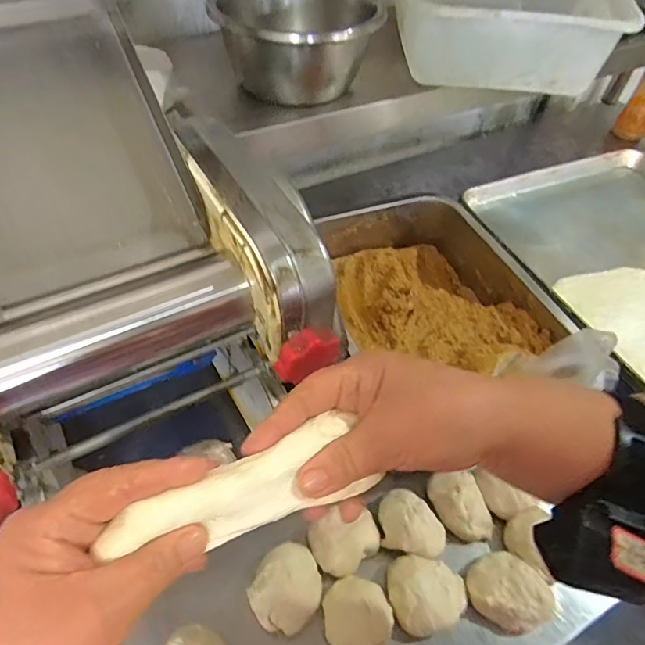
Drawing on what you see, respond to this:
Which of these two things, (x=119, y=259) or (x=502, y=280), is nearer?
(x=119, y=259)

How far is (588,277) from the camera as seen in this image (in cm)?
67.7

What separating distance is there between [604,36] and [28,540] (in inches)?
26.65

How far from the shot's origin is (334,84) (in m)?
0.577

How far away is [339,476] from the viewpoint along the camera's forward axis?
0.824 feet

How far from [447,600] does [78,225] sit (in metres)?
0.483

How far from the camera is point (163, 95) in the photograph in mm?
526

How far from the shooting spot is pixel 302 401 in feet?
0.855

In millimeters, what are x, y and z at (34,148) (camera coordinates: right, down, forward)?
(-226, -136, 379)

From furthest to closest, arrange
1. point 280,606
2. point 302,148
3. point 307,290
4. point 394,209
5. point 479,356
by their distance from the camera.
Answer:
1. point 302,148
2. point 394,209
3. point 479,356
4. point 280,606
5. point 307,290

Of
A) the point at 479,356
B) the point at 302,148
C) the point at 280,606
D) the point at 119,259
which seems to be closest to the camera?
the point at 119,259

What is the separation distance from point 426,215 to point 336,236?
15.0 cm

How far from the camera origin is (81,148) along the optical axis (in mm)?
388

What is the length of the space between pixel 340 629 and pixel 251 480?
1.061 feet

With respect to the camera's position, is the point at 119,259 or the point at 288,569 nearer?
the point at 119,259

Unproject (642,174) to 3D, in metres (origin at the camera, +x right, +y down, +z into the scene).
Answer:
(0.561, -0.260, 0.886)

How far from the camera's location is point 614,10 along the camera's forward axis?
23.60 inches

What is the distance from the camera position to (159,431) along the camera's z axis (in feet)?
1.987

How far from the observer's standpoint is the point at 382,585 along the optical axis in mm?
518

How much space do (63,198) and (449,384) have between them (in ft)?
1.052

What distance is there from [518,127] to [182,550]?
49.89 inches

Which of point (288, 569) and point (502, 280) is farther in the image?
point (502, 280)

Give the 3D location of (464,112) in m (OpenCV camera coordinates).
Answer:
(0.317, -0.468, 1.110)
